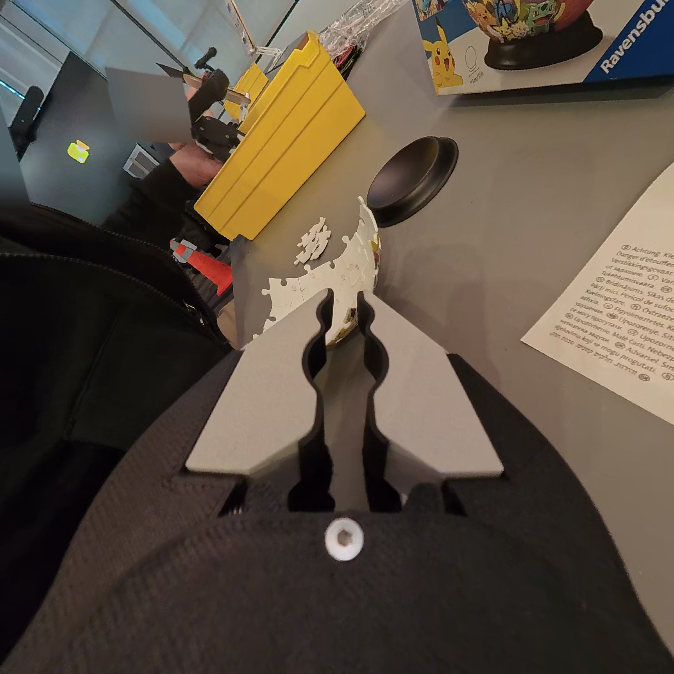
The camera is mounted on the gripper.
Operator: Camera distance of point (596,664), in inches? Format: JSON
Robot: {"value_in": 1.6}
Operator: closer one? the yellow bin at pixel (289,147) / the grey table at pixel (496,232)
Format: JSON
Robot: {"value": "grey table"}
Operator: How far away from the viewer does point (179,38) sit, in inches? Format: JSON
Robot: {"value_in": 143.7}
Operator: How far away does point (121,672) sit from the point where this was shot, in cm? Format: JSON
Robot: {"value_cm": 4.0}
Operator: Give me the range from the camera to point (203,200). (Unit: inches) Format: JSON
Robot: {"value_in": 18.3}
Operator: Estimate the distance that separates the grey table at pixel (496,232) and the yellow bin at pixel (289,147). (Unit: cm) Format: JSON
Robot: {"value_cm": 36.7}
